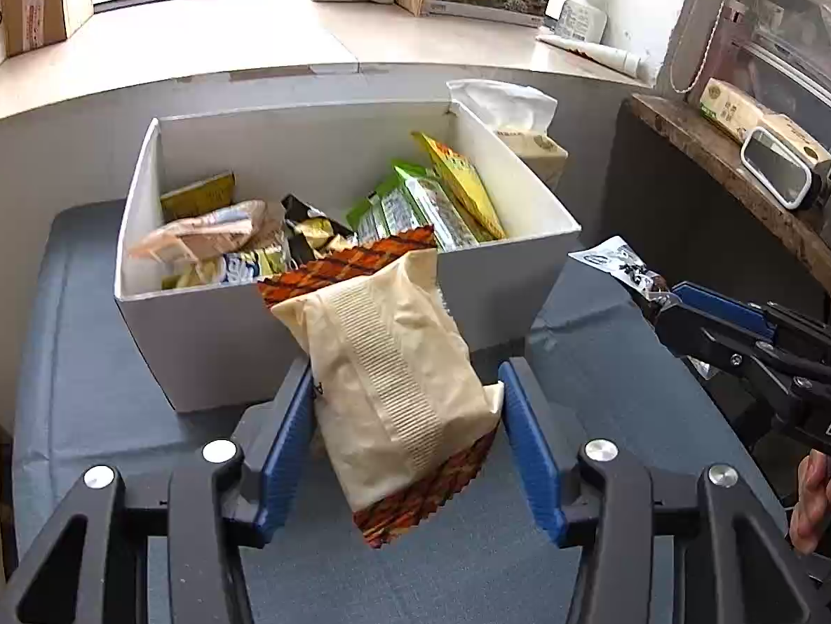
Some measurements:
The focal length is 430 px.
Question: The beige snack packet at pixel <405, 414>: how wide?
Options: 7.9 inches | 3.7 inches | 1.7 inches
Answer: 1.7 inches

Question: How far away from the viewer does the beige snack packet at pixel <405, 414> sit?
Options: 2.6 inches | 4.1 inches
Answer: 4.1 inches

Question: So how far away from us is the white box at pixel <210, 344> in this picture?
Options: 8.6 inches | 30.4 inches | 13.1 inches | 20.0 inches
Answer: 8.6 inches

